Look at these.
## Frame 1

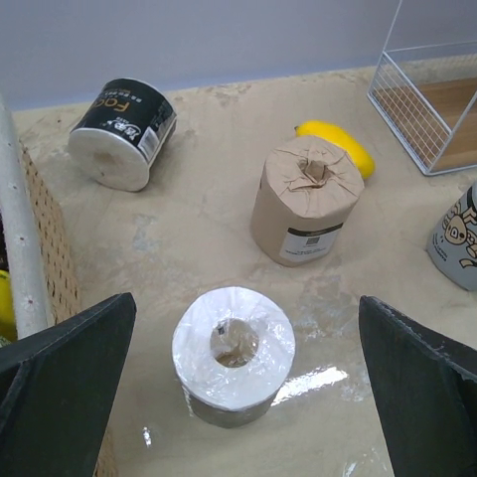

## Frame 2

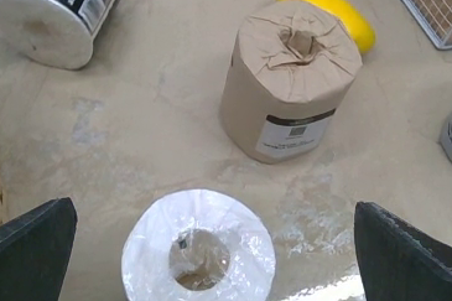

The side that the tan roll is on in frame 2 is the right.
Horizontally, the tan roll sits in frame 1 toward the right.
